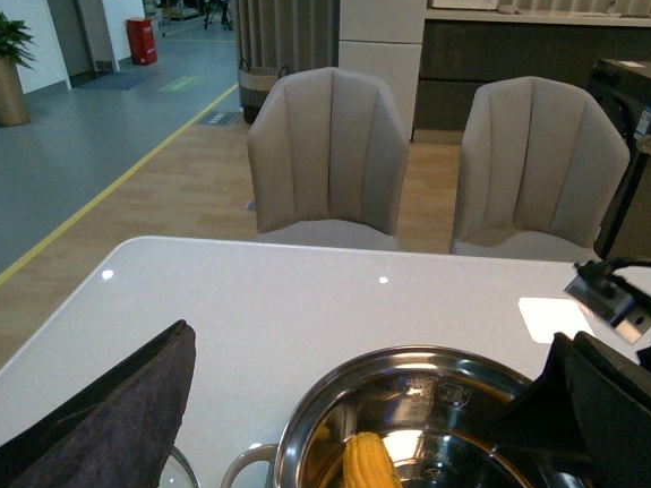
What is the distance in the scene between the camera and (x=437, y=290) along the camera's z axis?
0.728 meters

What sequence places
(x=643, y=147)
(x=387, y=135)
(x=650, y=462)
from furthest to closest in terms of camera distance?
1. (x=643, y=147)
2. (x=387, y=135)
3. (x=650, y=462)

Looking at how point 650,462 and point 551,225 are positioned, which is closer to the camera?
point 650,462

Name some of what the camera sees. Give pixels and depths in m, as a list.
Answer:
- corn [373,479]: 0.348 m

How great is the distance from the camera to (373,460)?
1.187 feet

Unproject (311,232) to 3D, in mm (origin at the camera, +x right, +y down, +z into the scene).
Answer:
(-43, -36, 1474)

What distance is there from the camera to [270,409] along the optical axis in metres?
0.523

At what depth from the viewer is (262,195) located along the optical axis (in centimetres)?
141.8

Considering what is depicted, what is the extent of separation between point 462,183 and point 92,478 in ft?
4.449

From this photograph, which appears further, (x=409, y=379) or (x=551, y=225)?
(x=551, y=225)

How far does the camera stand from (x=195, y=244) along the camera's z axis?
2.752 feet

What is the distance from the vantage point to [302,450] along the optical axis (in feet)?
1.067

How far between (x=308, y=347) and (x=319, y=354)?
0.071 feet

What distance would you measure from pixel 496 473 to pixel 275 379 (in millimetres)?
277

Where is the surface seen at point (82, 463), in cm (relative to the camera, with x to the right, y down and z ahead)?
(-3.4, 3.1, 6.4)

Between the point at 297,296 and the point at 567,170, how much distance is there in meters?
1.052

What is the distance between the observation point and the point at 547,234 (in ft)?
4.734

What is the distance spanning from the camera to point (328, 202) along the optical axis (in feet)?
5.049
